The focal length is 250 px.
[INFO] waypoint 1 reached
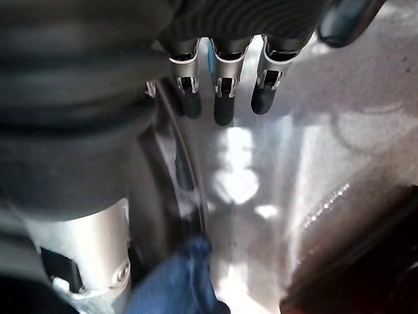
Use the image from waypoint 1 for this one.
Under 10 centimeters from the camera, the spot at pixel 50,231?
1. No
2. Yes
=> 2
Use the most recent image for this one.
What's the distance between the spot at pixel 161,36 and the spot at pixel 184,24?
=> 1.5 centimeters
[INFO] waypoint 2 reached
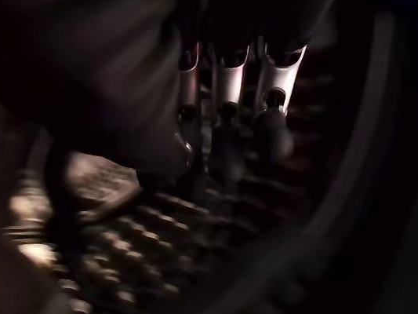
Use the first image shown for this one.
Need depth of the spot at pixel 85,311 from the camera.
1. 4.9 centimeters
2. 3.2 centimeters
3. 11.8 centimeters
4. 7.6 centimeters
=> 4
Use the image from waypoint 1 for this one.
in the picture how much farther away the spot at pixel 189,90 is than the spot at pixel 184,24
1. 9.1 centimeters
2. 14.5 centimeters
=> 1
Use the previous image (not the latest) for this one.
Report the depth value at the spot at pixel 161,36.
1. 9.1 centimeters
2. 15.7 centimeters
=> 1
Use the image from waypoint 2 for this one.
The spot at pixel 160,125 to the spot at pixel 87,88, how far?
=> 2.5 centimeters
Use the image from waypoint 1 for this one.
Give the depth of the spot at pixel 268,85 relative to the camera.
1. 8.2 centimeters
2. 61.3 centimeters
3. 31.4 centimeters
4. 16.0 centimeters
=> 4
